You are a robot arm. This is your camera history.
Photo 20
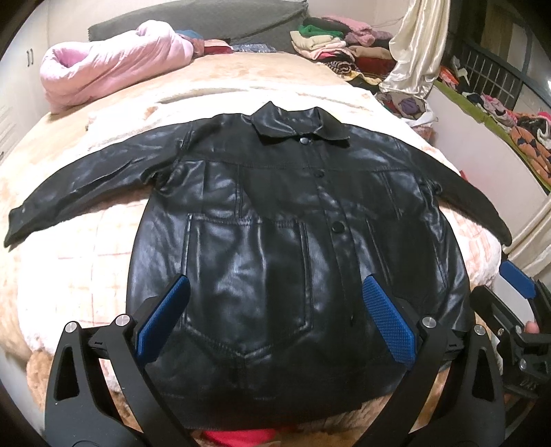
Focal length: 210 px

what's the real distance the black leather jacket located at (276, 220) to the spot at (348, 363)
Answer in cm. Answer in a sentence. It's about 17.4 cm.
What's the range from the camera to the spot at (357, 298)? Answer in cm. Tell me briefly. Approximately 19.7 cm.
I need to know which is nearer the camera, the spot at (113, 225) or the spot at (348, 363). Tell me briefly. The spot at (348, 363), I think.
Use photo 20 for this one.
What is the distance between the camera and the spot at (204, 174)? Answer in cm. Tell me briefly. About 27.0 cm from the camera.
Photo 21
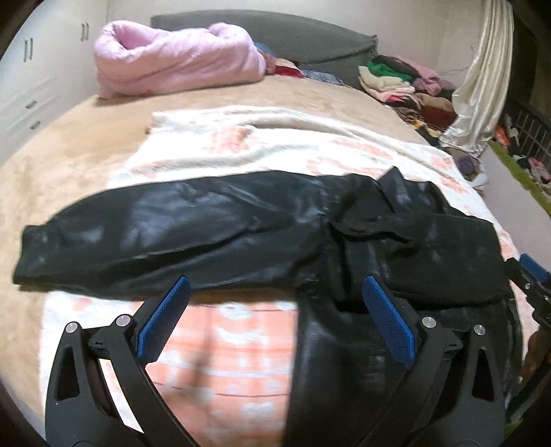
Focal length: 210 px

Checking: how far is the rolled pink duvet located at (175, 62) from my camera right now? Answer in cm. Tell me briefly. Depth: 59.9 cm.
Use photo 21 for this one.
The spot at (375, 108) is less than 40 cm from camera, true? No.
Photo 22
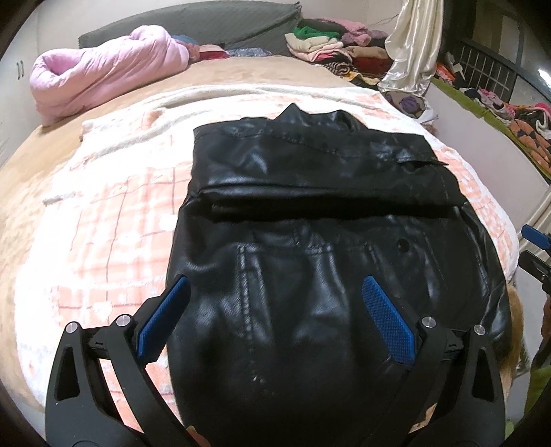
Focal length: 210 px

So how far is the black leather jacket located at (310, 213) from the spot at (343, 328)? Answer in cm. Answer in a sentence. I'd say 11.5 cm.
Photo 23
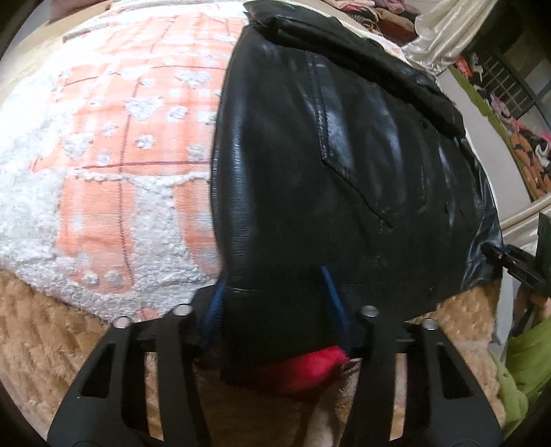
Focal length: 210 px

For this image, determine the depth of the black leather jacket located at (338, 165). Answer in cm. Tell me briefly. Roughly 13.0 cm from the viewpoint.
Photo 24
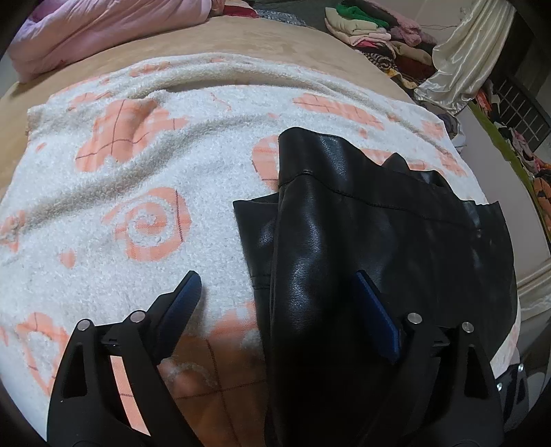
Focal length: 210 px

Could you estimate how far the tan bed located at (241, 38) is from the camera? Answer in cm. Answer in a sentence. It's roughly 47.2 cm from the lens.
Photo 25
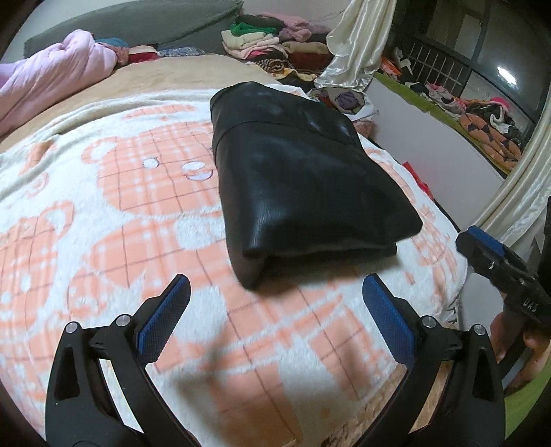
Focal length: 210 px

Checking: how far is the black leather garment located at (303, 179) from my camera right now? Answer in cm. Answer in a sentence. It's roughly 17.6 cm from the lens.
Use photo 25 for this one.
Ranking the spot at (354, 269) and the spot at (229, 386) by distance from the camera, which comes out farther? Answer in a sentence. It would be the spot at (354, 269).
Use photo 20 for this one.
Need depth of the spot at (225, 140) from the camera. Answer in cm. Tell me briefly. Around 33.9 cm.
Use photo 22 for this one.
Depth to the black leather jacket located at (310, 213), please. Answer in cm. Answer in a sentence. That's 21.3 cm.
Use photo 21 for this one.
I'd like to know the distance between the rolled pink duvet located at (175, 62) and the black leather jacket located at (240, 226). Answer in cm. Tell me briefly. Straight line: 82.1 cm.
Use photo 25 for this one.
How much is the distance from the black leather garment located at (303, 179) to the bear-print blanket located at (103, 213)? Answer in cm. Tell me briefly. Estimated: 23.5 cm.
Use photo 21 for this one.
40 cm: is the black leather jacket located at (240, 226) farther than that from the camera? No.
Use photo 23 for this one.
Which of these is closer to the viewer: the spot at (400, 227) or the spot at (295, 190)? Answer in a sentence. The closer one is the spot at (295, 190).
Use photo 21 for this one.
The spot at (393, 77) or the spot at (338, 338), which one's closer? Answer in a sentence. I'd say the spot at (338, 338).
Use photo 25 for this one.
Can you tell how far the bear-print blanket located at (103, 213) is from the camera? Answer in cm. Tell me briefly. Roughly 19.5 cm from the viewpoint.
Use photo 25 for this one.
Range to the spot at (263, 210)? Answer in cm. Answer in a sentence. Its depth is about 15.3 cm.
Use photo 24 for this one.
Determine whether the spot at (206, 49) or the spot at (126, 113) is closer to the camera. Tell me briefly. the spot at (126, 113)
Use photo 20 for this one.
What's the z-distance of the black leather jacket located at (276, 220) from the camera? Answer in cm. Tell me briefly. Somewhere near 23.9 cm.
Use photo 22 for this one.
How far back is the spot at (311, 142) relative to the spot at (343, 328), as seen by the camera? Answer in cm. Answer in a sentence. The spot at (311, 142) is farther by 13.7 cm.
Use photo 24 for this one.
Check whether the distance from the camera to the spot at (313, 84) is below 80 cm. Yes.
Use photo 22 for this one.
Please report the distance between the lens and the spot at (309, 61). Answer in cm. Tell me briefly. About 131.7 cm from the camera.
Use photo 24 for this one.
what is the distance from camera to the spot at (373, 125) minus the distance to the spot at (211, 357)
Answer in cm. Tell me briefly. Close to 21.8 cm.
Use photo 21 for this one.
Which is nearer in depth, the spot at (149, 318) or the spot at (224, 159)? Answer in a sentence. The spot at (149, 318) sits closer.
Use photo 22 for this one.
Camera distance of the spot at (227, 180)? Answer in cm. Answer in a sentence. I'd say 20.5 cm.
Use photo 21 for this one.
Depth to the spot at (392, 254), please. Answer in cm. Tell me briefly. 21.0 cm or so.
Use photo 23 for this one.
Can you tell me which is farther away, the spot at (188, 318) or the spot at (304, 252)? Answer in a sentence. The spot at (304, 252) is the more distant one.
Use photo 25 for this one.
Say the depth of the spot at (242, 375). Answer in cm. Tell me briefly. Somewhere near 13.7 cm.
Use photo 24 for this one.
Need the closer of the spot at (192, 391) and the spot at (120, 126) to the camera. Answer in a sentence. It's the spot at (192, 391).
